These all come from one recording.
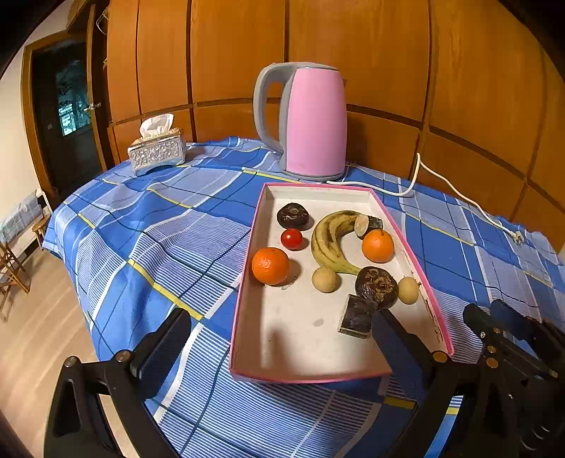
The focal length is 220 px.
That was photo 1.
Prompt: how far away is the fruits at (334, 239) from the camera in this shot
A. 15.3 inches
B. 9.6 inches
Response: B.

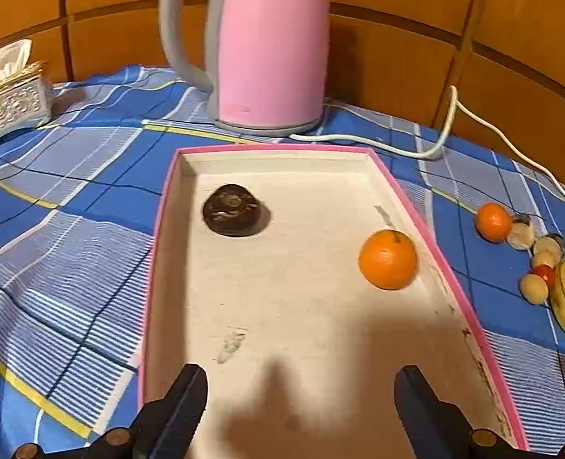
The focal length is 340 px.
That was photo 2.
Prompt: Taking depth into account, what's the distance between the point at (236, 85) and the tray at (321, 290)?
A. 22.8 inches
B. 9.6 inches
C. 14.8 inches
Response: B.

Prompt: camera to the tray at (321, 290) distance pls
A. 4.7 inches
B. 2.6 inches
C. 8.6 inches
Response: C.

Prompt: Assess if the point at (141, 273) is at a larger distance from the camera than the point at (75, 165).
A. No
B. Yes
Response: A.

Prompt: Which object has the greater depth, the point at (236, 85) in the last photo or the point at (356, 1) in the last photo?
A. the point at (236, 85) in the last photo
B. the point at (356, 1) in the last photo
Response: B.

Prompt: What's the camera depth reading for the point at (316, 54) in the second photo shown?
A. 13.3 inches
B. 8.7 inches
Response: A.

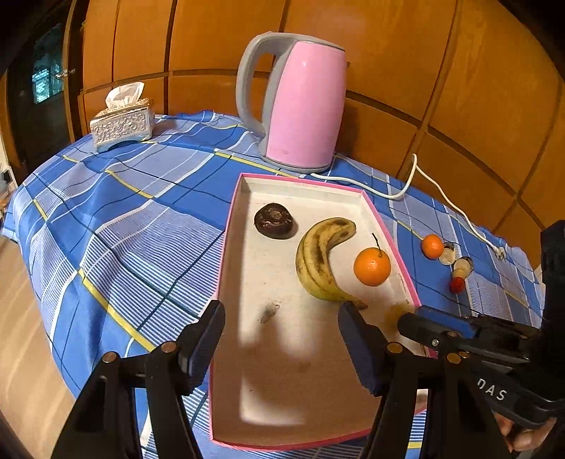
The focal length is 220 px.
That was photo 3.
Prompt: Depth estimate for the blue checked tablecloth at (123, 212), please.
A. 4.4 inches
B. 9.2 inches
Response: B.

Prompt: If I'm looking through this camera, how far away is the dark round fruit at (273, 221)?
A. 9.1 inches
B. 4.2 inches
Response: A.

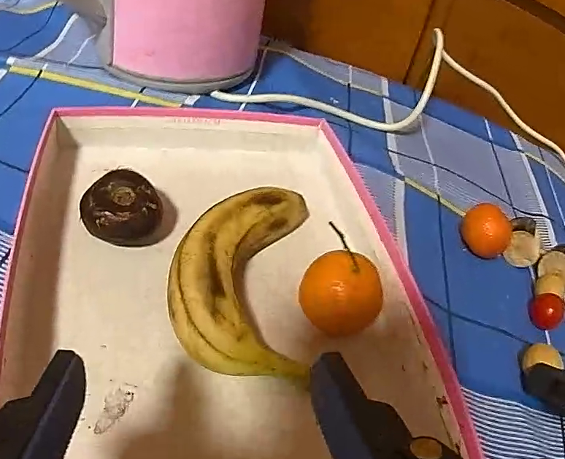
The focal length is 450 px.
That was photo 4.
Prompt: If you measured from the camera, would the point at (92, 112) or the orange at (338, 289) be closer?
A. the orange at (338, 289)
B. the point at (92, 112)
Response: A.

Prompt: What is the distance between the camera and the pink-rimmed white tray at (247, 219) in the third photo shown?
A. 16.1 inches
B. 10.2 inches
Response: B.

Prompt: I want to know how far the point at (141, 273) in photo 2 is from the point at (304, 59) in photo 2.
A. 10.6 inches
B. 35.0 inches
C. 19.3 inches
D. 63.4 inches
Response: A.

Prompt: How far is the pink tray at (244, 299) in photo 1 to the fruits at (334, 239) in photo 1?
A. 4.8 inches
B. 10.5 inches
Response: A.

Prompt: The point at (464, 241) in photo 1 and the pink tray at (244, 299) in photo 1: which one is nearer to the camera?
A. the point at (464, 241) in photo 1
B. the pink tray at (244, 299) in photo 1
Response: B.

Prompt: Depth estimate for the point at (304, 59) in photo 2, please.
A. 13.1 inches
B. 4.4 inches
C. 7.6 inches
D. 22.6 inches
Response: A.

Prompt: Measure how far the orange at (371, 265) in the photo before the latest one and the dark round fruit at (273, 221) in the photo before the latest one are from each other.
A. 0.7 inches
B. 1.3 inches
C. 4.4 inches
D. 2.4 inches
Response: C.

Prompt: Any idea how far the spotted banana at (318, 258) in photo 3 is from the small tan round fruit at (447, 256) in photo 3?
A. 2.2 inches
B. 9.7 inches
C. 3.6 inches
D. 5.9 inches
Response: B.

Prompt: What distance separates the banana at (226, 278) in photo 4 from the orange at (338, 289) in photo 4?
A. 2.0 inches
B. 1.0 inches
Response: A.

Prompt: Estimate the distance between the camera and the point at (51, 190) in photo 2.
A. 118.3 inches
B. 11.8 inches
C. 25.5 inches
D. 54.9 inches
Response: B.

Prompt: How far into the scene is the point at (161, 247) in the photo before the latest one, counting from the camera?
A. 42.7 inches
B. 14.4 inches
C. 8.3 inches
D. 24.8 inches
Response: C.

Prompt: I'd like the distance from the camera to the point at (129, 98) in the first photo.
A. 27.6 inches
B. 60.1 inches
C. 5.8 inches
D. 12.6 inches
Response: A.

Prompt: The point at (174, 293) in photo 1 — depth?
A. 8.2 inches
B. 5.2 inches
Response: A.

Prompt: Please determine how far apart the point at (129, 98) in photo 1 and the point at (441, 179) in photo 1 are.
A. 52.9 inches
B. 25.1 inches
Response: A.

